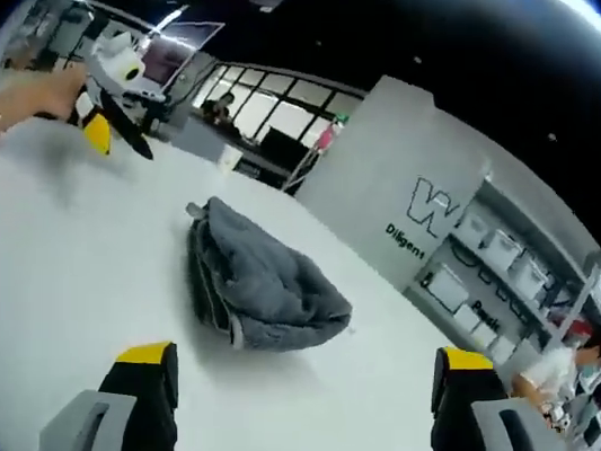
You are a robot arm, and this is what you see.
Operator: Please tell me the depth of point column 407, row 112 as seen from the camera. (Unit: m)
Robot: 2.49 m
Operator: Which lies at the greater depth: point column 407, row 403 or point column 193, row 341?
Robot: point column 407, row 403
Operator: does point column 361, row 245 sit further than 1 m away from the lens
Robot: yes
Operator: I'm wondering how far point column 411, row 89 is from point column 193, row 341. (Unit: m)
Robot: 3.30 m
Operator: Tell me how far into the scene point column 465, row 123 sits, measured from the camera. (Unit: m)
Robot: 2.17 m
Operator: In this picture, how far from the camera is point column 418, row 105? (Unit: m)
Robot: 2.42 m
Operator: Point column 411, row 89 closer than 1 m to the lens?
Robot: no
